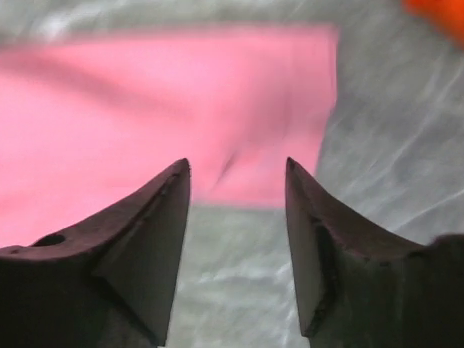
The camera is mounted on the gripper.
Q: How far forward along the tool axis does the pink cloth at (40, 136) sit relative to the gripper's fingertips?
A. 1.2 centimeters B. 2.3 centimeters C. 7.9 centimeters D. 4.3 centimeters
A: D
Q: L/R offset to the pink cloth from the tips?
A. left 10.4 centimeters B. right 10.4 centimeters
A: A
